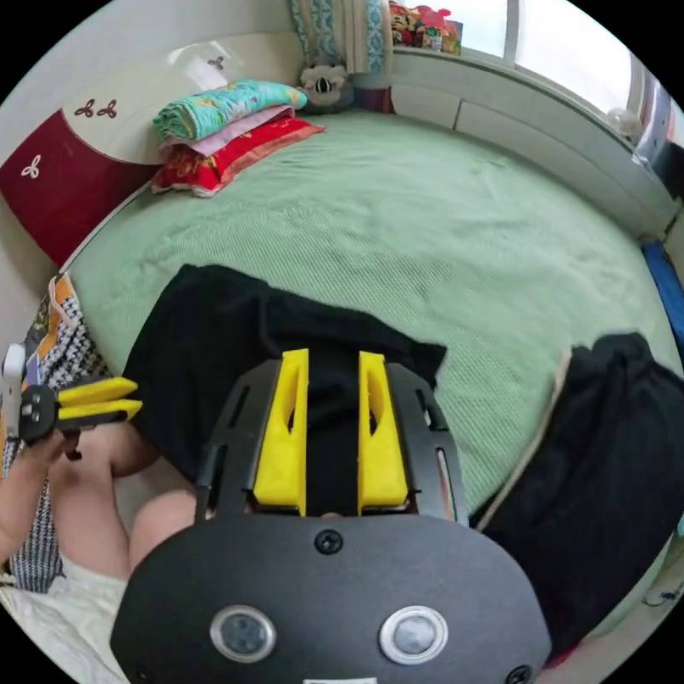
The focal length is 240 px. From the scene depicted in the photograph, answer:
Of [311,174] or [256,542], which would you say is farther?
[311,174]

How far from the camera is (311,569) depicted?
36 millimetres

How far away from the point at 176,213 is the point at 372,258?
0.587m

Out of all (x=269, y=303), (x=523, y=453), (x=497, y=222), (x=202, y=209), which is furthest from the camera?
(x=202, y=209)

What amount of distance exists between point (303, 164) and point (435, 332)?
64.1 centimetres

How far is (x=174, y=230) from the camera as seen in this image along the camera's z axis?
47.4 centimetres

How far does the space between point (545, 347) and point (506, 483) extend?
21.2cm

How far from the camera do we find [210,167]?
55.1 cm

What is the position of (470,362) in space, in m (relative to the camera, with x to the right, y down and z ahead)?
(0.169, 0.024, 0.283)

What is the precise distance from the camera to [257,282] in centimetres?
35.3

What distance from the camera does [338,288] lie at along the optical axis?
35.0cm

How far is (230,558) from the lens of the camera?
3.6cm

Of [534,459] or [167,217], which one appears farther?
[167,217]

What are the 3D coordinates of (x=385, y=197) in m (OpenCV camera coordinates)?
(0.095, -0.319, 0.464)

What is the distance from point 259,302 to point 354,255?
0.559ft

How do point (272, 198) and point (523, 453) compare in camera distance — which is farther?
point (272, 198)

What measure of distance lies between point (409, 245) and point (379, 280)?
100mm

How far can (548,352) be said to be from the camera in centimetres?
27.6

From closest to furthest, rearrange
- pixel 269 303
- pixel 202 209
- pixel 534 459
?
pixel 534 459 → pixel 269 303 → pixel 202 209

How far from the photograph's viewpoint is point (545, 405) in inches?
9.49

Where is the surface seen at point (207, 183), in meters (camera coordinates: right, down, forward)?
(-0.399, -0.485, 0.555)

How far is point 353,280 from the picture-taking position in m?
0.356

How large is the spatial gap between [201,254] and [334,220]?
0.894 ft
